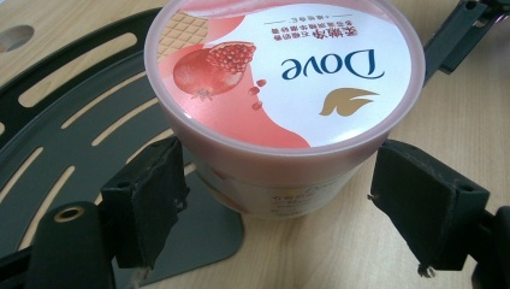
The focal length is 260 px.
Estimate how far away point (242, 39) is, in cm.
7.9
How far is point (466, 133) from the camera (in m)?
0.19
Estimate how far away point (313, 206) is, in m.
0.10
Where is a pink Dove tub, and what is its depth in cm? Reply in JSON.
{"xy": [285, 78], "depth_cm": 7.2}
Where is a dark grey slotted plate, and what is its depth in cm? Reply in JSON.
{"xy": [205, 240], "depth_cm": 16.9}
